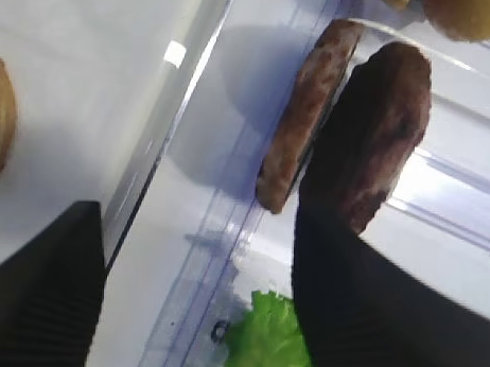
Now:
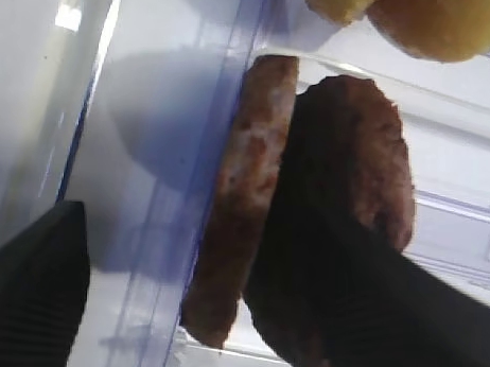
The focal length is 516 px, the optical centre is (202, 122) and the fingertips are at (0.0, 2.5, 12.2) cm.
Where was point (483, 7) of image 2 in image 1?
out of view
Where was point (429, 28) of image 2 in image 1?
[462, 13]
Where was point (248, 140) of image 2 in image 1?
[321, 53]
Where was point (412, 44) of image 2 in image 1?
[451, 26]
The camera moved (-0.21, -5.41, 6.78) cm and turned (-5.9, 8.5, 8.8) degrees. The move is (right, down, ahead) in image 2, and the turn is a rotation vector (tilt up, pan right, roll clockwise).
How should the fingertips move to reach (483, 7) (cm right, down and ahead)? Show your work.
Same point in image 1: out of view, so can't triangulate
Depth by eye: about 14.4 cm
Right of the camera: about 7.7 cm
Down from the camera: about -3.1 cm
Offset = (right, down, depth) - fingertips = (7.7, -3.1, 14.4) - (0.0, 2.5, 12.2) = (7.7, -5.6, 2.2) cm
If I closed now, would that point be between the fingertips? no
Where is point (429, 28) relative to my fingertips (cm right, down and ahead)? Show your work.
Same point in image 1: (462, 13)
Lens distortion: small
Without the rotation = (462, 13) rotated by (5.9, -8.5, -8.8) degrees = (356, -68)
Disparity in y = -68 - 28 = -96 px
Pixels from centre = -68 - 122 = -190 px
Depth = (focal length * move down - pixels from centre * move ahead) / disparity = (516 * (-5.41) - (-190) * 6.78) / (-96) = (-2791.56 - (-1288.2)) / (-96) = -1503.36 / (-96) = 15.7 cm
Right of the camera = (x - centre x) * depth / focal length = (429 - 202) * 15.7 / 516 = 6.9 cm
Down from the camera = (y - centre y) * depth / focal length = (28 - 122) * 15.7 / 516 = -2.9 cm
Offset = (right, down, depth) - fingertips = (6.9, -2.9, 15.7) - (0.0, 2.5, 12.2) = (6.9, -5.4, 3.5) cm
If I closed now, would that point be between the fingertips? no
